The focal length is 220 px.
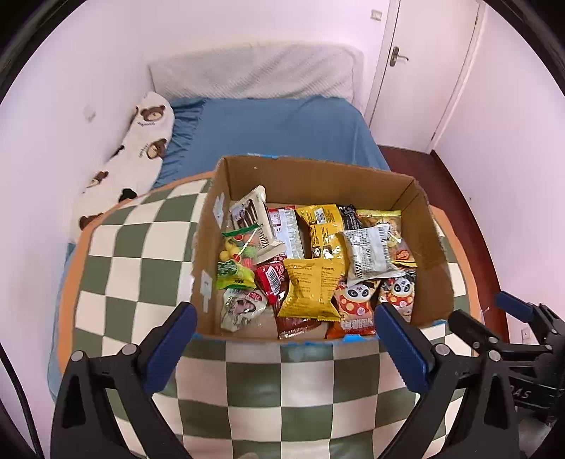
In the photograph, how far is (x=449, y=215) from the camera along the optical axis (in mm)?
1401

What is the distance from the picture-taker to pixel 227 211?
35.6 cm

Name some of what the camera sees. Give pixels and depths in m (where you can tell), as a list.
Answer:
- yellow bag (312,291): 0.270 m
- bear-print pillow (134,159): 0.871 m
- white barcode packet (369,256): 0.287 m
- open cardboard box (310,176): 0.332 m
- blue sheet (282,131): 1.073 m
- white door (424,71)

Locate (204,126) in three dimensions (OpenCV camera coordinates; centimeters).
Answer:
(-46.7, -67.2, 109.9)

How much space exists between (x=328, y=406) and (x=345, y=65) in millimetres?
1722

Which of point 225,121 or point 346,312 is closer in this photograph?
point 346,312

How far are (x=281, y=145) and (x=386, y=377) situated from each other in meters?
1.037

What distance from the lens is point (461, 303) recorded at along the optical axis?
0.318 meters

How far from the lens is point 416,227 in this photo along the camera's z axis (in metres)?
0.322

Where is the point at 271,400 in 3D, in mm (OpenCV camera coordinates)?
(-17, 233, 251)

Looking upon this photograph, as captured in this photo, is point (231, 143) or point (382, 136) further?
point (382, 136)

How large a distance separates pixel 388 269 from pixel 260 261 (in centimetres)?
18.3

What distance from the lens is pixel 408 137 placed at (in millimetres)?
1668

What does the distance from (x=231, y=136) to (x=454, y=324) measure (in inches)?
47.23

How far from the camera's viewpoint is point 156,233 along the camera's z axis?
33.4cm

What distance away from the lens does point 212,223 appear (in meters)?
0.286

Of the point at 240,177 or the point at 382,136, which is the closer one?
the point at 240,177

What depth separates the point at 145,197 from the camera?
43.5 centimetres
